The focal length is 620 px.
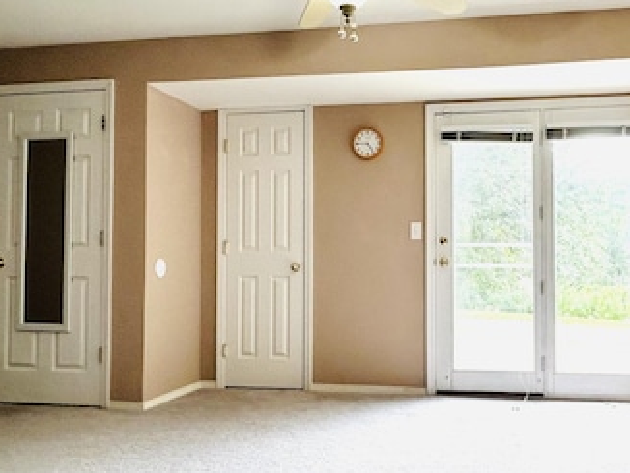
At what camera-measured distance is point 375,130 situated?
4.56 meters

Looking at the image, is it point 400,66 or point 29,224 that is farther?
point 29,224

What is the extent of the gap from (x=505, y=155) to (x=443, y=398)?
1.78 meters

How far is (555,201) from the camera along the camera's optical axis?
4.16 m

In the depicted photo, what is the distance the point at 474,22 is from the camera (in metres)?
3.65

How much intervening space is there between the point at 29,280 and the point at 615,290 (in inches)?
157

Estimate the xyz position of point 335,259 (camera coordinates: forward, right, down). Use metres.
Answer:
(4.61, 0.17, 0.17)

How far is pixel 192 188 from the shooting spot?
4855mm

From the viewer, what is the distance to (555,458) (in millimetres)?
2800

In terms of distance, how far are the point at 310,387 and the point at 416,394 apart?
2.62ft

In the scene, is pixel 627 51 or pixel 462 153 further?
pixel 462 153

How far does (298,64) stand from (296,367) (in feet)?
7.10

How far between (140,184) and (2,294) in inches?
48.8

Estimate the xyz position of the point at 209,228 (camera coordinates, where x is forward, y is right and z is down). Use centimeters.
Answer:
(493, -77, -6)

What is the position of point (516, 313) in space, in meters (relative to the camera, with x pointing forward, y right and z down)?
(4.22, 1.44, 0.55)

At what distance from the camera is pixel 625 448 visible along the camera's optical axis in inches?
114

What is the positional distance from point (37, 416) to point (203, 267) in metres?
1.46

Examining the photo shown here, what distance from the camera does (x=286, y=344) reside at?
4691mm

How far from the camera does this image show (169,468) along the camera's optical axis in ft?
9.71

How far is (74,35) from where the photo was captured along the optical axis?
431 cm
